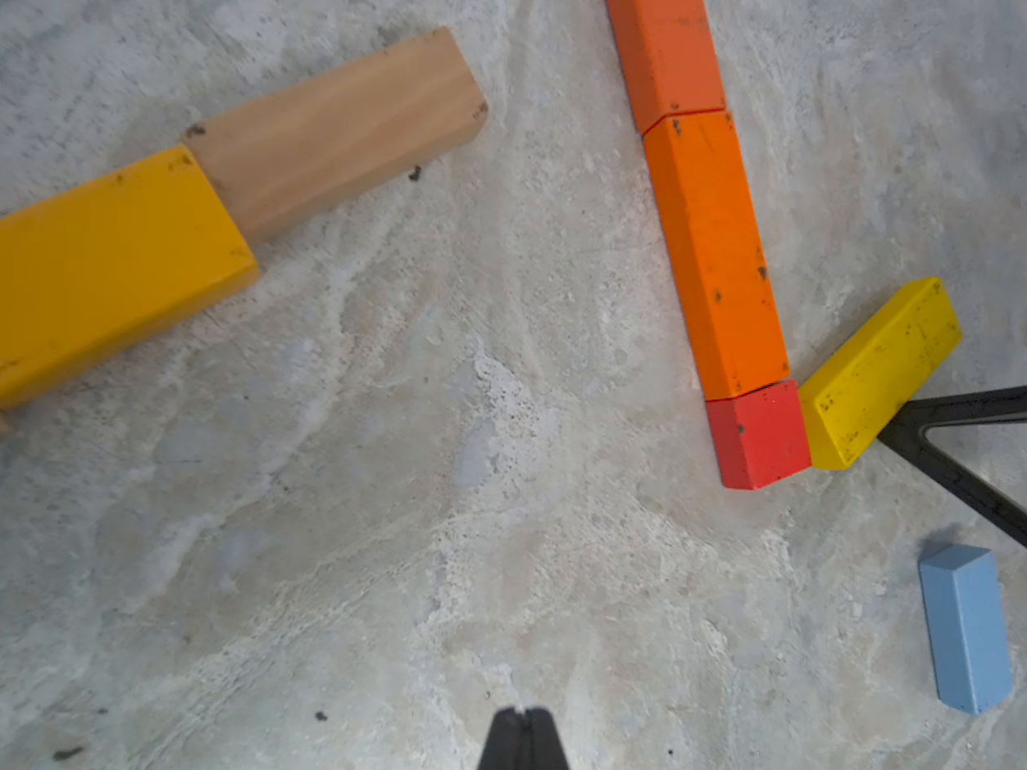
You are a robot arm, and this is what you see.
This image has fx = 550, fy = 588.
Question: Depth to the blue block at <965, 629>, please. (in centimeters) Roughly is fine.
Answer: 23 cm

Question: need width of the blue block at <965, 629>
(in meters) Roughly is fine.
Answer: 0.03 m

